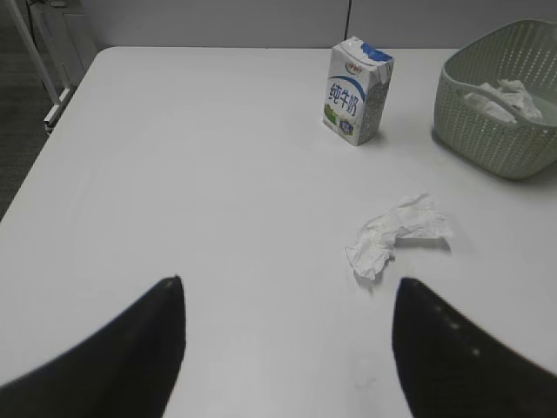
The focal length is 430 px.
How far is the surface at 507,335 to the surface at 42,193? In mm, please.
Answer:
489 mm
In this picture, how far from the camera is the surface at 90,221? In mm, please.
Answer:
453 mm
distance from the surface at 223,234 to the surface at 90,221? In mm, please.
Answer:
141 mm
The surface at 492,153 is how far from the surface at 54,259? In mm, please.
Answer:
469 mm
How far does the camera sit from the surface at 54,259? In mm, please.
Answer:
421 mm
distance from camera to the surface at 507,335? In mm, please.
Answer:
369 mm
